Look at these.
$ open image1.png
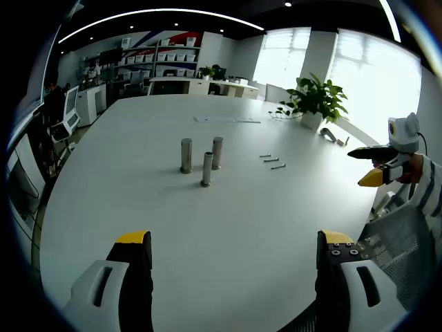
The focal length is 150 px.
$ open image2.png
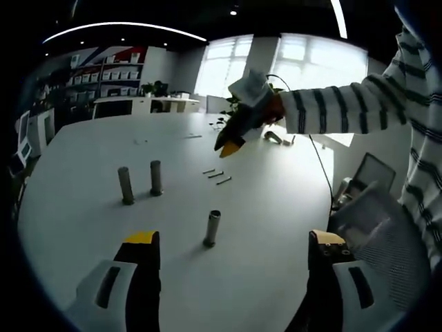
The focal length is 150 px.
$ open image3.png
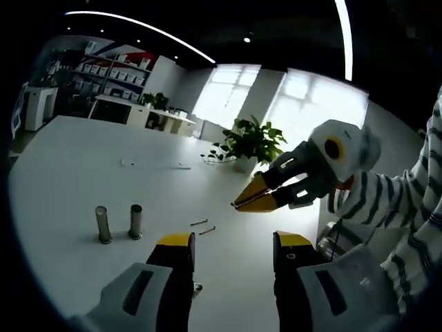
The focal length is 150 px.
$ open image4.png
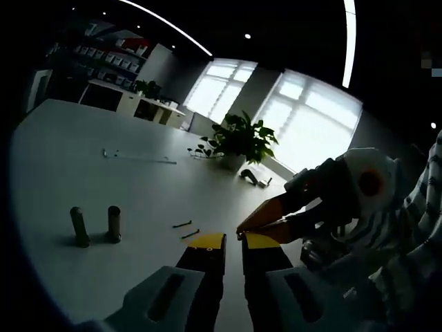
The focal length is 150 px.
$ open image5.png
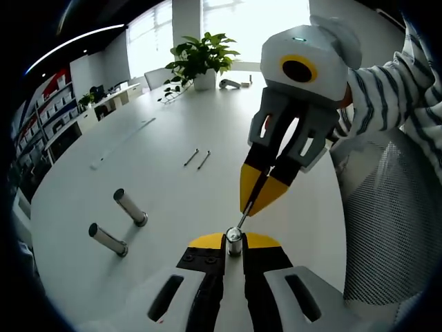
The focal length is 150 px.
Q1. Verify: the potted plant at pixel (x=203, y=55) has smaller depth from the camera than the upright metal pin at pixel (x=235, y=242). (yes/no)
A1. No.

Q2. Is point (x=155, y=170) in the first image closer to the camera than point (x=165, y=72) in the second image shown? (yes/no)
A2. Yes.

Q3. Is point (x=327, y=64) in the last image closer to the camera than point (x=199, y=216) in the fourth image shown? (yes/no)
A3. Yes.

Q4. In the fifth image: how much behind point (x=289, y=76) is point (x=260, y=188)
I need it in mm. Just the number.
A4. 48

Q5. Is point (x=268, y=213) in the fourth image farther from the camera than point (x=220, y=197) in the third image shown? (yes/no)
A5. No.

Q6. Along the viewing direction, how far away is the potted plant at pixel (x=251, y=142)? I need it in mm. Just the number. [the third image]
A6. 860

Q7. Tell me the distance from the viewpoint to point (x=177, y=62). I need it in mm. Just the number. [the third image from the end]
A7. 4049

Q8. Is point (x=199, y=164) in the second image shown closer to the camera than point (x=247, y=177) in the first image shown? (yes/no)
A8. No.

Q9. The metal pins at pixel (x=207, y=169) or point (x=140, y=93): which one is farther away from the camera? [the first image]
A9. point (x=140, y=93)

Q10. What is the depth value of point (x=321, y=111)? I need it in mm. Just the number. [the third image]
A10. 2053

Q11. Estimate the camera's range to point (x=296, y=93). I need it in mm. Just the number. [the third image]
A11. 2324

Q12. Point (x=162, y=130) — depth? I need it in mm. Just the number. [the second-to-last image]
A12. 860

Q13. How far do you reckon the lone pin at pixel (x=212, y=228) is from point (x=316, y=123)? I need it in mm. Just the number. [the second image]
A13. 277

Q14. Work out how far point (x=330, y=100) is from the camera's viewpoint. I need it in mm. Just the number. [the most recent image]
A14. 89

